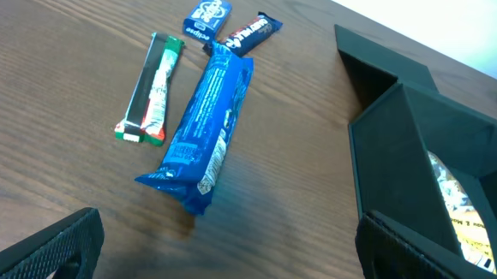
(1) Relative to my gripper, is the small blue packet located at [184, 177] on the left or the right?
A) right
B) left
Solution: B) left
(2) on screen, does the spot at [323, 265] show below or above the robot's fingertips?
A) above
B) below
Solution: B) below
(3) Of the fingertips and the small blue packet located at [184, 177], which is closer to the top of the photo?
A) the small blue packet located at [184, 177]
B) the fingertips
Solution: A) the small blue packet located at [184, 177]
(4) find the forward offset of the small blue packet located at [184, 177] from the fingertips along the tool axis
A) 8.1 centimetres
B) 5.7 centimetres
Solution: A) 8.1 centimetres
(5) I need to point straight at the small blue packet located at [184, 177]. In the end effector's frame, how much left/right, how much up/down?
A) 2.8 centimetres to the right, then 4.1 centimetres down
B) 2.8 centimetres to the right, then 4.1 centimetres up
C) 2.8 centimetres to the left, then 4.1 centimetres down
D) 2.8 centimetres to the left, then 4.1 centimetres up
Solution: C) 2.8 centimetres to the left, then 4.1 centimetres down
